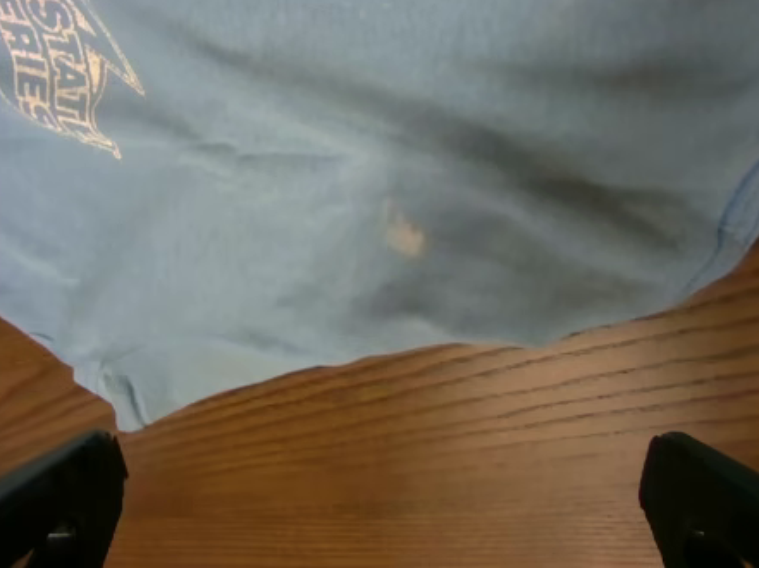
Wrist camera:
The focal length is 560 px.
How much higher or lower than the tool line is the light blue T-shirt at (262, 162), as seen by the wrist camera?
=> up by 16 mm
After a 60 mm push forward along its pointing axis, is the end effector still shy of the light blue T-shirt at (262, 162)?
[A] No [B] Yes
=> [B]
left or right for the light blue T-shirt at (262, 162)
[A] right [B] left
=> [B]
